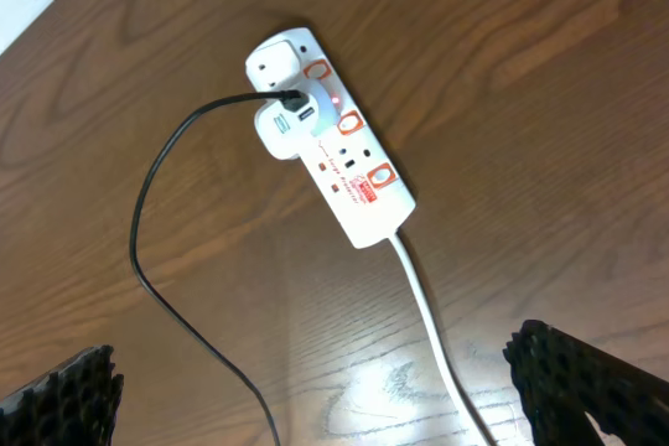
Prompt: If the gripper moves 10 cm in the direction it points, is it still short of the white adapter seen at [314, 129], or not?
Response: yes

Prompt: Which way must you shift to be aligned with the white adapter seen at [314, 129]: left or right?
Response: right

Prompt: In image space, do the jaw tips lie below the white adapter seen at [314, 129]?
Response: yes

